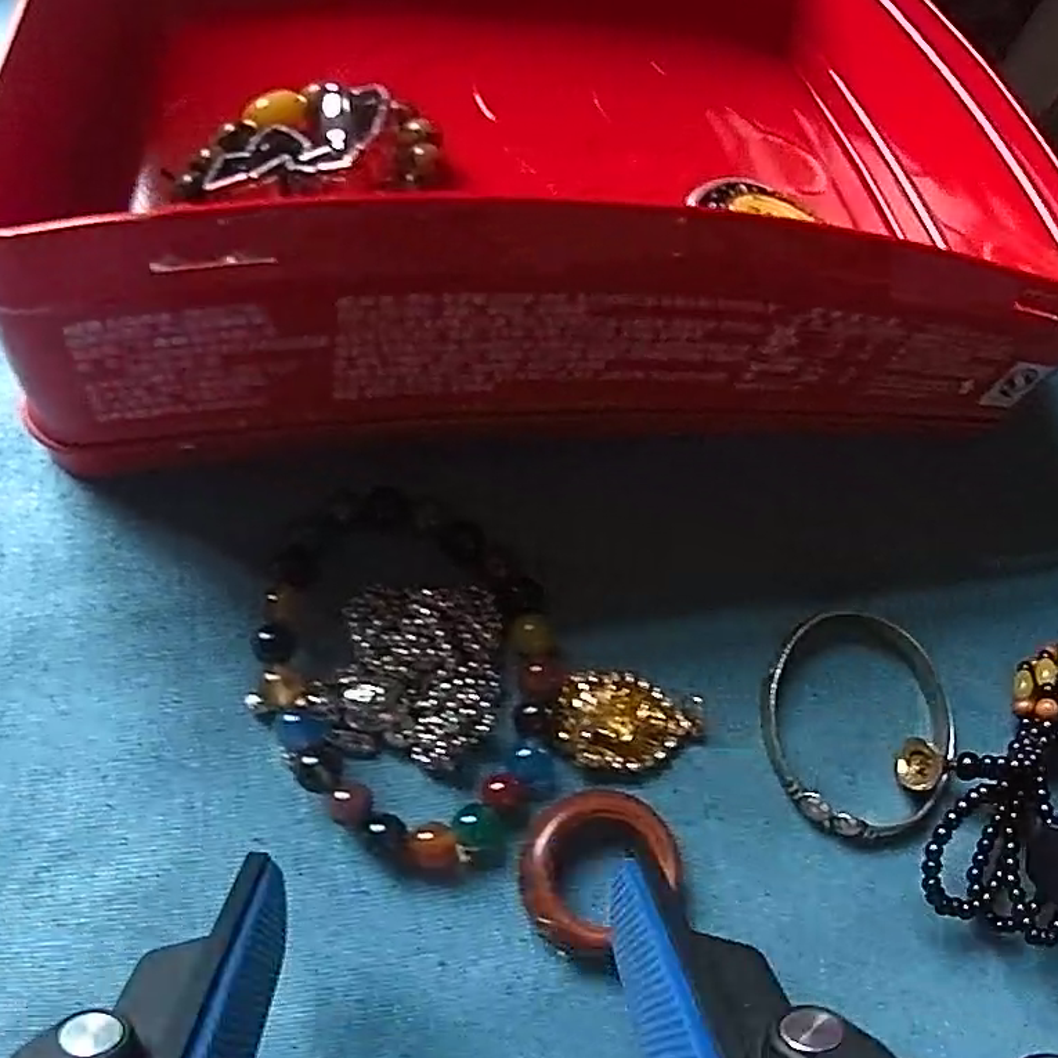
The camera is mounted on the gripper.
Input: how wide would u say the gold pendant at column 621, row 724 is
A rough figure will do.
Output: 2 centimetres.
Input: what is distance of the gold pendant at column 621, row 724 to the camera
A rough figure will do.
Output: 15 centimetres.
